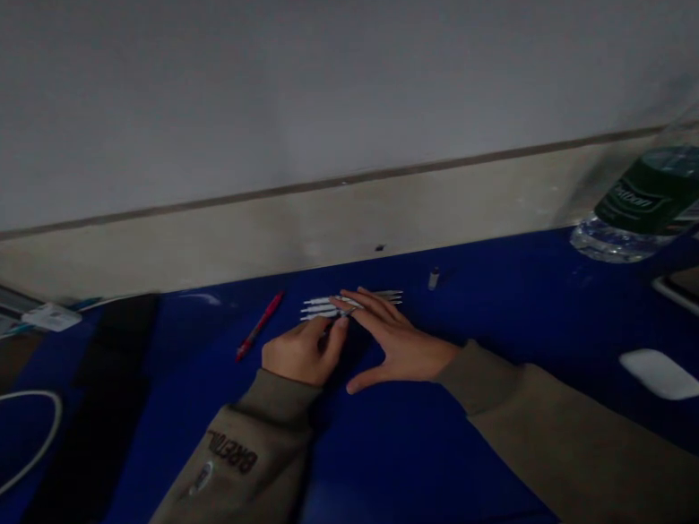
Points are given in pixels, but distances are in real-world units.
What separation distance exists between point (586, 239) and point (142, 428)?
0.670 metres

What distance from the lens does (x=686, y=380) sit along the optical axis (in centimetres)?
29.1

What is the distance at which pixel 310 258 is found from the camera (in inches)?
18.89

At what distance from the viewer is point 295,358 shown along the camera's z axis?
0.294 meters

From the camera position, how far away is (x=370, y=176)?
360 millimetres

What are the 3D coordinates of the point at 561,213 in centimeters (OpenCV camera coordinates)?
(35.5, -10.7, 49.5)

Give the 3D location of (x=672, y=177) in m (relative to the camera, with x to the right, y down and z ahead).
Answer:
(0.351, -0.121, 0.323)

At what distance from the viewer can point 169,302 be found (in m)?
0.476

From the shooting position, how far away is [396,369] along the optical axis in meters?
0.303

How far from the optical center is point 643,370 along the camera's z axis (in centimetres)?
30.2

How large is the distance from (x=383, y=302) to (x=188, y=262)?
0.315 metres

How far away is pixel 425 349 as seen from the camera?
30.4 centimetres

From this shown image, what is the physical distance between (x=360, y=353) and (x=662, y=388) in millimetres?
298

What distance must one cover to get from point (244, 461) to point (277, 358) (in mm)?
107

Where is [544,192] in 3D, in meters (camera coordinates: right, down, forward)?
(0.296, -0.139, 0.450)

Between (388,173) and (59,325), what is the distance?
0.584m

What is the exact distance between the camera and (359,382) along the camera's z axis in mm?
306
